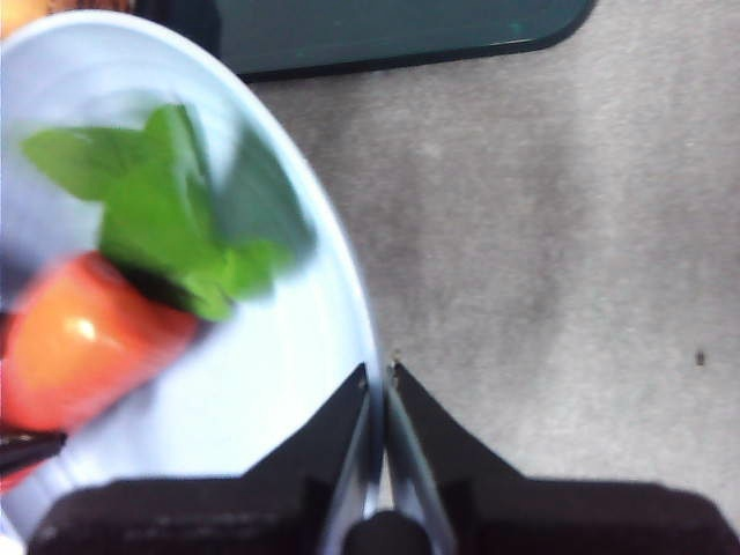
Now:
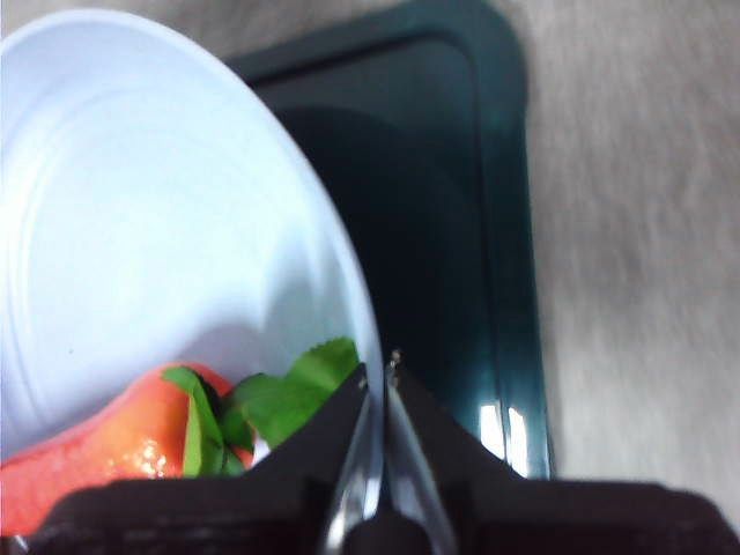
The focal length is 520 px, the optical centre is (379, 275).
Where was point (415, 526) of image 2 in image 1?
on the gripper
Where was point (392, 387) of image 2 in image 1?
on the gripper
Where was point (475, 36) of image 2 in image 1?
out of view
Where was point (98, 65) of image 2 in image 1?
out of view
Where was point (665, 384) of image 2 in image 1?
out of view
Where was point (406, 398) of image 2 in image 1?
on the gripper
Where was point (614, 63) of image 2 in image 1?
out of view
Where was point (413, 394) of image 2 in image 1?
on the gripper
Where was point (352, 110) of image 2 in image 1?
out of view
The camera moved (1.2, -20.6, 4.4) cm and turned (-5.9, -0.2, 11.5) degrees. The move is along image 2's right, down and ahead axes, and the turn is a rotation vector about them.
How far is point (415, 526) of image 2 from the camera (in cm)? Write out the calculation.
Same point in image 1: it moves with the camera, so can't triangulate
Depth by eye ≈ 7.2 cm
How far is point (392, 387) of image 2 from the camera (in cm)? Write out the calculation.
Same point in image 1: it moves with the camera, so can't triangulate
Depth by eye ≈ 11.4 cm
